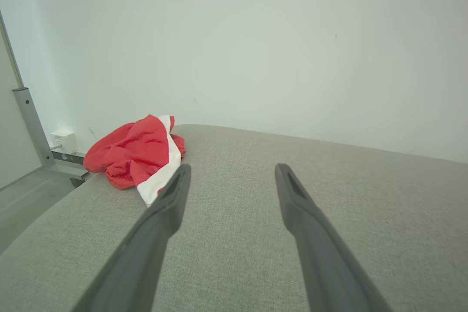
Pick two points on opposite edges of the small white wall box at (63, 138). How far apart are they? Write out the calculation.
Physical span: about 11.3 cm
Endpoints: (60, 129), (69, 154)
Span in the image = sqrt((69 - 60)^2 + (154 - 129)^2) = 27 px
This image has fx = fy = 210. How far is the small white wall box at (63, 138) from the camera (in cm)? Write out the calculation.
Depth = focal length * physical span / span in the image = 210 * 11.3 / 27 = 87.9 cm
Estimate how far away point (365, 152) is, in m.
0.468
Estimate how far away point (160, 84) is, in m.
0.724
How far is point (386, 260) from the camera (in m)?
0.228
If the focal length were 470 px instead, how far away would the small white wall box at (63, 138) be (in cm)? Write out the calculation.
Depth = focal length * physical span / span in the image = 470 * 11.3 / 27 = 196.7 cm
